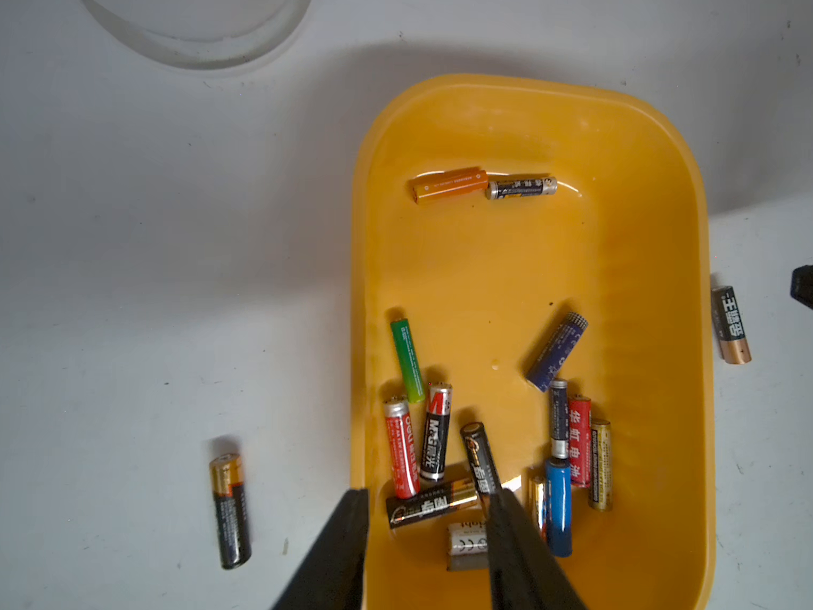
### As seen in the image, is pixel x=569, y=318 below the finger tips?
no

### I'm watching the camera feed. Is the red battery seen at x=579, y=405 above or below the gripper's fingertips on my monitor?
above

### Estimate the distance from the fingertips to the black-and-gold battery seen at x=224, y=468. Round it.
13 cm

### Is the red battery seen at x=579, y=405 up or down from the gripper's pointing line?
down

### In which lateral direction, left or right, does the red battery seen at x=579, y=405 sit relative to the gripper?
right

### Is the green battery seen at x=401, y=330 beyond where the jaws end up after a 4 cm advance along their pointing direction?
yes

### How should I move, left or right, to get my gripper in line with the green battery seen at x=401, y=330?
left

